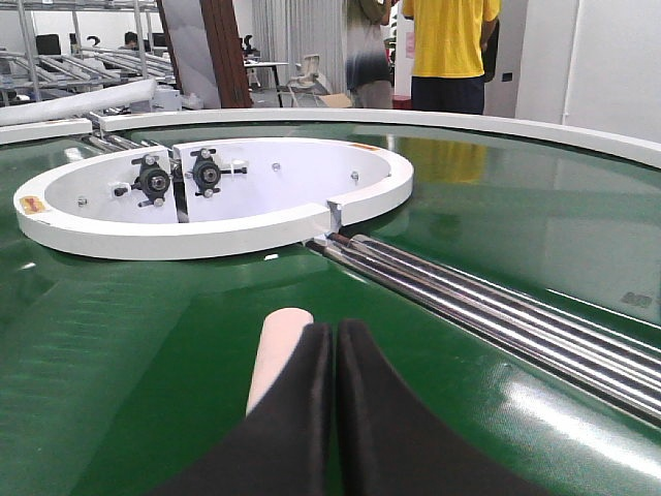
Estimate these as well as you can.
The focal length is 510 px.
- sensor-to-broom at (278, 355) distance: 33.5 cm
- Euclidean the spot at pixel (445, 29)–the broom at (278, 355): 246.4 cm
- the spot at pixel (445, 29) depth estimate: 248.3 cm
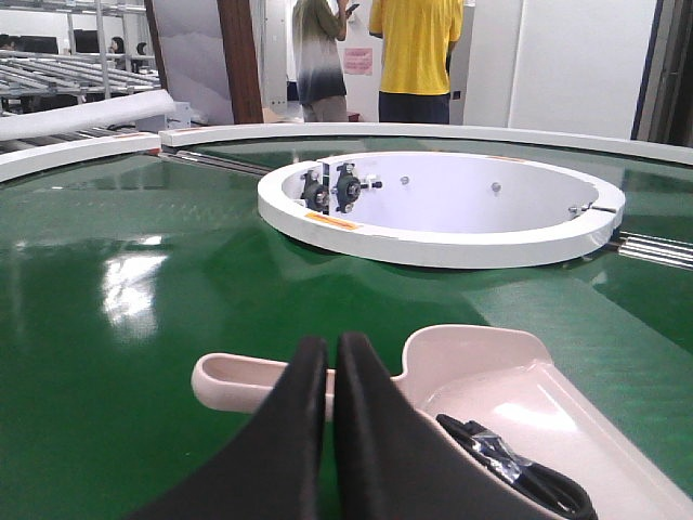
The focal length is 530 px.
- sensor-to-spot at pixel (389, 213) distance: 115.5 cm
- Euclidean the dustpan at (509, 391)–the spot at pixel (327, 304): 20.3 cm
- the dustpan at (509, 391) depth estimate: 41.1 cm
